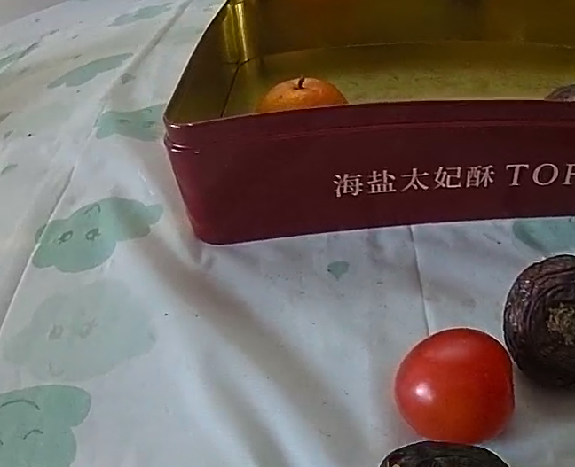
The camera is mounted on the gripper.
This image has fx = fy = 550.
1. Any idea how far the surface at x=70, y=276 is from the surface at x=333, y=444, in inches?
I get 5.3 in.
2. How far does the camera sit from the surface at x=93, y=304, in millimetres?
Depth: 200 mm.
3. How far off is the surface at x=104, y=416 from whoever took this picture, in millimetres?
161 mm or so.
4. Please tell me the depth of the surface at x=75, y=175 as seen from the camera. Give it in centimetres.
The camera is 27.6 cm from the surface at x=75, y=175.
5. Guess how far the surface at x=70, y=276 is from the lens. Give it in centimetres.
Roughly 21.6 cm.
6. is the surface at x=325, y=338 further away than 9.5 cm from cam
yes
